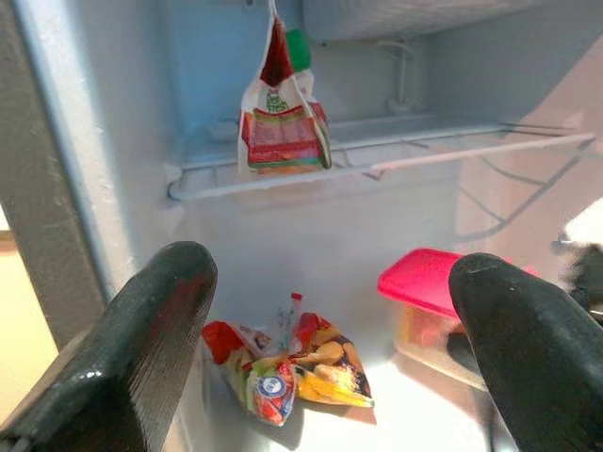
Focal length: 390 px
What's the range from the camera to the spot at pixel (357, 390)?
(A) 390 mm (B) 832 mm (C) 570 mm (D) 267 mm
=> D
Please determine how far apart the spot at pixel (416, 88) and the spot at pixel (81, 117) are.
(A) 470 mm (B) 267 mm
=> A
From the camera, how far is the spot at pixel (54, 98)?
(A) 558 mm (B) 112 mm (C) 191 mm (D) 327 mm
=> B
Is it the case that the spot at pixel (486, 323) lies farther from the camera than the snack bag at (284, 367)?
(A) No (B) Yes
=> A
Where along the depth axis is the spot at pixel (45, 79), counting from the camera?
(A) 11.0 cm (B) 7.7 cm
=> A
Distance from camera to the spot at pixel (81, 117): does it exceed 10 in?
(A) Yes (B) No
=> B
